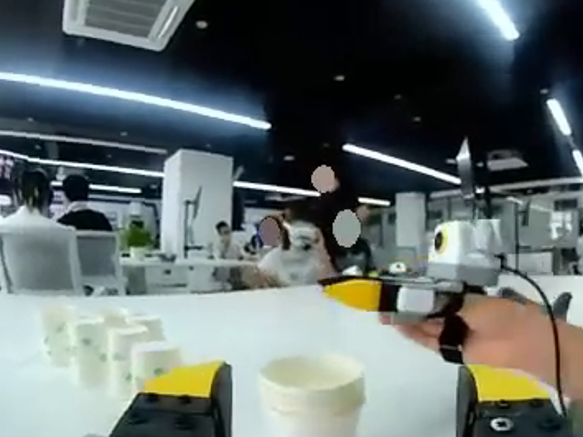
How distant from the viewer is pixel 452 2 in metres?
2.022

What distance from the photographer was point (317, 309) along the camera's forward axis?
3.204ft

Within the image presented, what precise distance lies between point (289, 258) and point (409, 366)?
60.35 inches

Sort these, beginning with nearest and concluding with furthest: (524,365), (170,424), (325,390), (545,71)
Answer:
(170,424) → (325,390) → (524,365) → (545,71)

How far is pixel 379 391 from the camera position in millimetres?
387

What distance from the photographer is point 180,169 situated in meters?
5.166

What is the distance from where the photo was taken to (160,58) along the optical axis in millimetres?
2966

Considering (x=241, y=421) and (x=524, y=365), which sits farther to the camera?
(x=241, y=421)

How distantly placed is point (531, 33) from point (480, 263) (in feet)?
9.759

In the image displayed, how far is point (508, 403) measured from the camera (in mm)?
73

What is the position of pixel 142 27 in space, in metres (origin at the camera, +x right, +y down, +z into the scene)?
(-1.168, -1.377, 2.143)

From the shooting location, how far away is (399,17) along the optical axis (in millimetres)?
2305

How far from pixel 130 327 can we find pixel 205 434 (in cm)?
36.0

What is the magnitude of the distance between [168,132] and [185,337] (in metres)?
4.879

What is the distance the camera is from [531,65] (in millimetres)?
2529

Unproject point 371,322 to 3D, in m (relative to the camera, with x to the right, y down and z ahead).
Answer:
(0.182, 0.245, 0.779)

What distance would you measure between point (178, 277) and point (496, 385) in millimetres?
2852

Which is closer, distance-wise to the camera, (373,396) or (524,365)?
(524,365)

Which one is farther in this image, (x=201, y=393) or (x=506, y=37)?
(x=506, y=37)

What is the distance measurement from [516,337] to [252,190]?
18.596ft

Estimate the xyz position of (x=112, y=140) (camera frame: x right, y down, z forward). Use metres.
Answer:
(-2.972, -1.214, 5.088)

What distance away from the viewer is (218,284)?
3.919 m

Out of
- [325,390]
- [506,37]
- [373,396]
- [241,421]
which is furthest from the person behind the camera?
[506,37]
